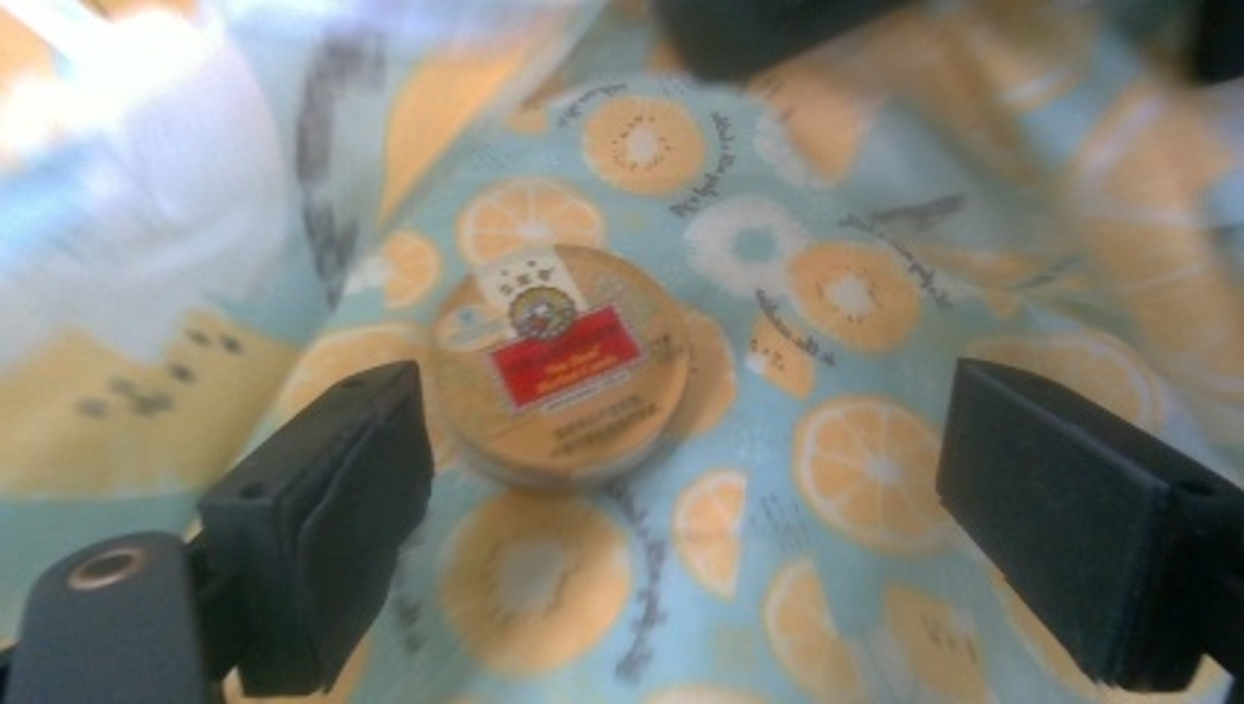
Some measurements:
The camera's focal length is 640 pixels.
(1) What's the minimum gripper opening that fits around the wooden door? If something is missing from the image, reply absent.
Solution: absent
(2) Is the round tin small enough across to fit a 0.03 m opening? Reply YES or NO. If something is missing from the image, reply absent.
Solution: NO
